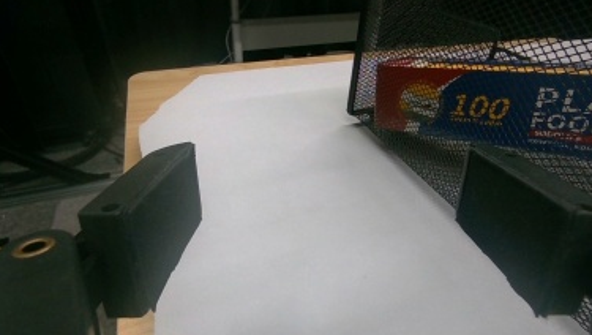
> 10 centimetres: is point (300, 234) farther than that from the camera?
yes
> Need depth of point (340, 226) from the camera. In centimetres, please. Tell me briefly.
Point (340, 226) has a depth from the camera of 22.5 centimetres.
> Is the camera more than 30 centimetres away from point (460, 75)?
no
> Looking at this photo, what's the depth of point (480, 282) (centimetres)? Tell me briefly.
From the viewpoint of this photo, point (480, 282) is 19.2 centimetres away.
